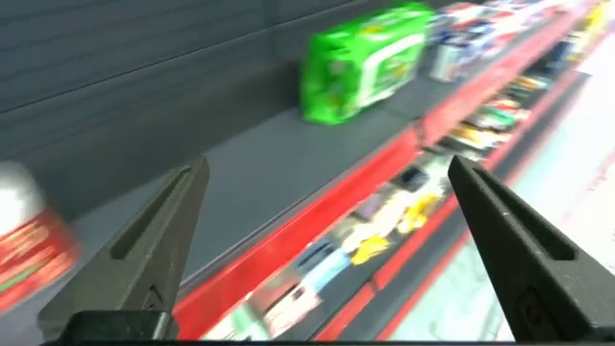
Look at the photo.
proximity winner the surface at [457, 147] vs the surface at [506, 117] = The surface at [457, 147].
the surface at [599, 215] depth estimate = 150 cm.
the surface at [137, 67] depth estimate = 45 cm.
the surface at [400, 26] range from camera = 40 cm.
